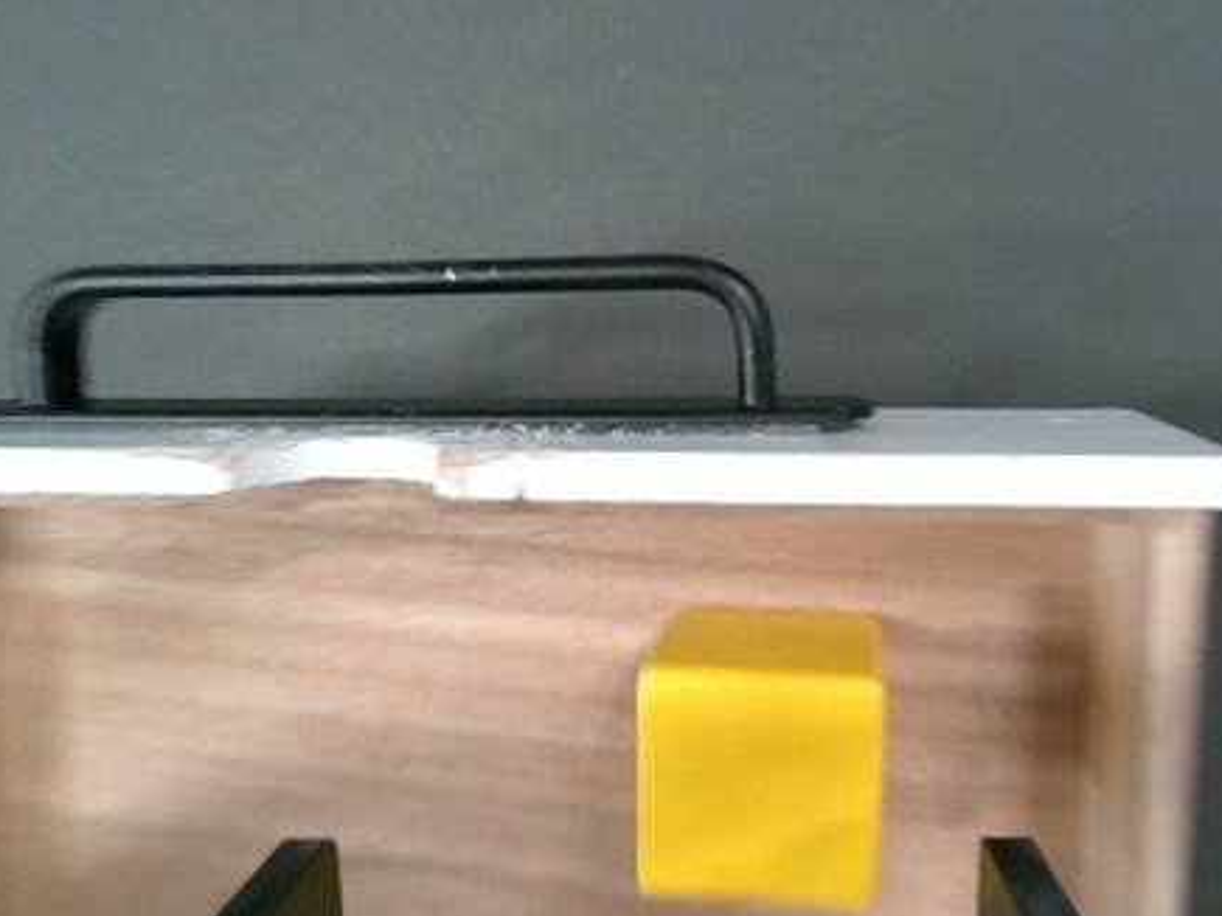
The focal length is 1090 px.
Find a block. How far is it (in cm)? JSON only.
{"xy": [762, 701], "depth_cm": 20.1}
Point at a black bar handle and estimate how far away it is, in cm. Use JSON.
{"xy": [49, 335], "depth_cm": 22.3}
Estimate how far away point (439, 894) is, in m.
0.278
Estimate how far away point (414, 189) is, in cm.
36.3
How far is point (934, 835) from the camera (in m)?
0.262
